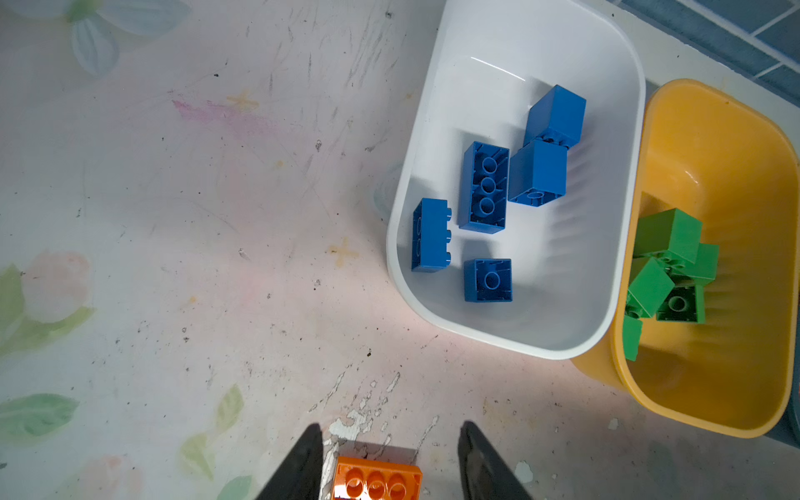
### Suppose an object were set at the exact midpoint of the small blue brick at (431, 235) and the green brick at (651, 285). Would it show up right of the small blue brick at (431, 235) in the image?
yes

### A speaker who always confuses left and right asks for 'the right one' of the green brick at (651, 285) and the small blue brick at (431, 235) in this picture. Which do they actually want, the small blue brick at (431, 235) or the green brick at (651, 285)?
the small blue brick

